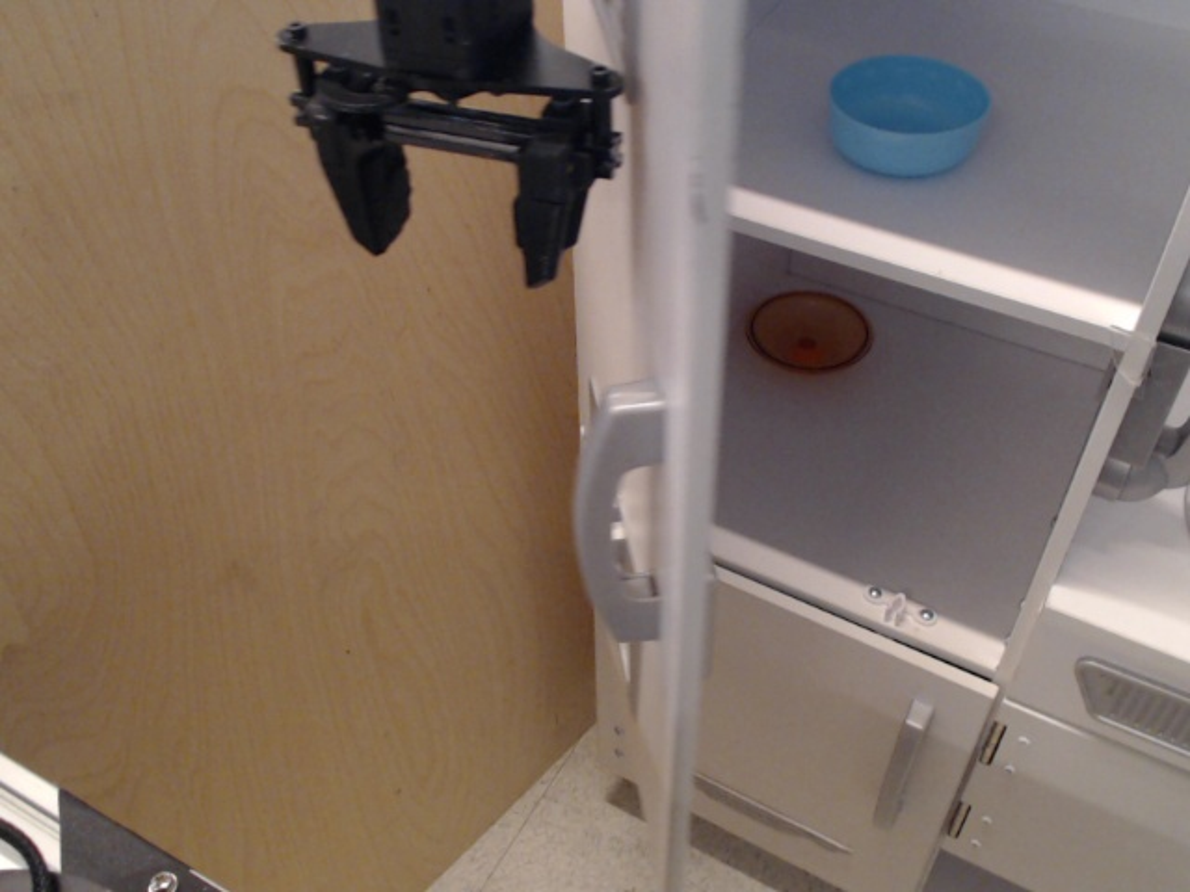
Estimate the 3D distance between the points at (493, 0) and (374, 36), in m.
0.041
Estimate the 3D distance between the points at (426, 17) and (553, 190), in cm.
5.6
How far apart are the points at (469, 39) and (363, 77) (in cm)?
5.3
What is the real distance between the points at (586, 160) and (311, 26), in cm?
9.2
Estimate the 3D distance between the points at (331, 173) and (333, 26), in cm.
4.2
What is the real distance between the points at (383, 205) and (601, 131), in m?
0.083
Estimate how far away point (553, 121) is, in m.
0.314
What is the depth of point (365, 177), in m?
0.345
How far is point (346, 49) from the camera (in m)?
0.322
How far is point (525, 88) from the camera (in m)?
0.306
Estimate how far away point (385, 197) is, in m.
0.360
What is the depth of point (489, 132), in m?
0.325
